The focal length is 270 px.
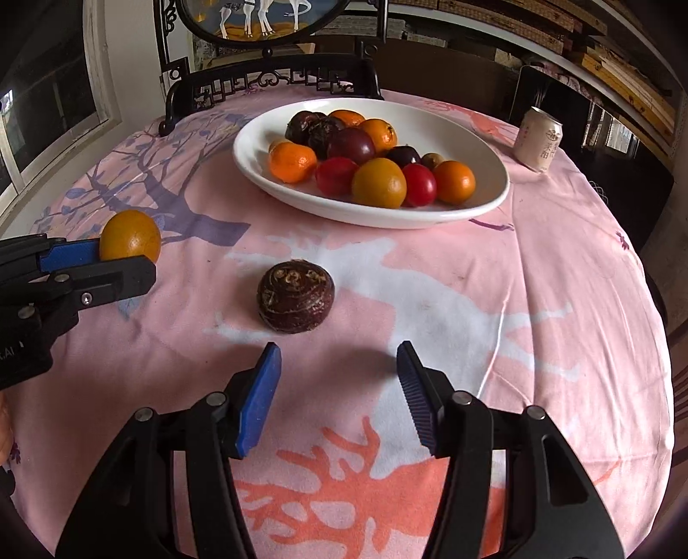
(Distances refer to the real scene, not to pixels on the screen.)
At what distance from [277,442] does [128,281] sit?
3.89 inches

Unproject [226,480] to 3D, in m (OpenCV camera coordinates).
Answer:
(-0.028, 0.048, 0.046)

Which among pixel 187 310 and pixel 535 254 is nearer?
pixel 187 310

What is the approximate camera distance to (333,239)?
172 mm

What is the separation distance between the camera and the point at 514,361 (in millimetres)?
122

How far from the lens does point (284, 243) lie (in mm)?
170

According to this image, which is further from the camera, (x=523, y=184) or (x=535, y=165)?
(x=535, y=165)

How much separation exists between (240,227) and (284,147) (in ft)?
0.229

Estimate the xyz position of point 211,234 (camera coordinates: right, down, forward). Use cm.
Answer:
(-9.3, -3.4, 17.4)

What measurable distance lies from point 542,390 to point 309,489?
0.439 feet

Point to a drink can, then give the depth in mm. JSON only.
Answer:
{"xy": [539, 139], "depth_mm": 249}

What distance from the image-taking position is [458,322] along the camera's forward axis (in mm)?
138

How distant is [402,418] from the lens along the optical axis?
0.108 metres

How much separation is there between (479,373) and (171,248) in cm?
21.6

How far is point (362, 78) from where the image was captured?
0.367m

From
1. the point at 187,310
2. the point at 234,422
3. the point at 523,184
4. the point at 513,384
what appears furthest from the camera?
the point at 523,184

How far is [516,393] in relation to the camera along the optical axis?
11.1 centimetres

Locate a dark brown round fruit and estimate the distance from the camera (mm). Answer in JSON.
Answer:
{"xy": [296, 297], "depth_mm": 122}

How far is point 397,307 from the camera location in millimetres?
144
